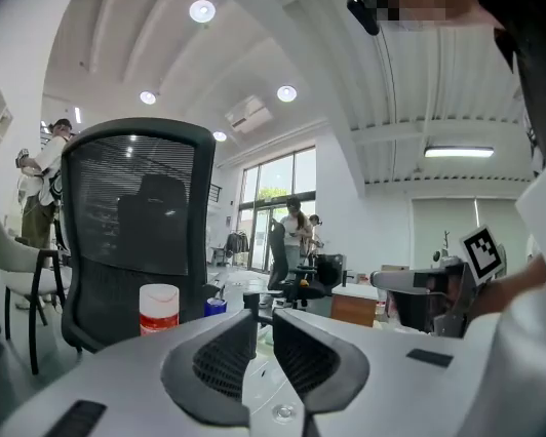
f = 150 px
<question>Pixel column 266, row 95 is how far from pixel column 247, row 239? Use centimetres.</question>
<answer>462.1</answer>
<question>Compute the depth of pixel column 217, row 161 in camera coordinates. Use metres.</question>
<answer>6.411</answer>
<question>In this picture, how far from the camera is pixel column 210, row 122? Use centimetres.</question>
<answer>505.1</answer>
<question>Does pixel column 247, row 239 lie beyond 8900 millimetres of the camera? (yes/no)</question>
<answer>no</answer>
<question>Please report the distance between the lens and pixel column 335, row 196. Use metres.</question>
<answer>3.982</answer>
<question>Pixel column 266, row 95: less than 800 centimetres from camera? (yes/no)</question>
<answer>yes</answer>
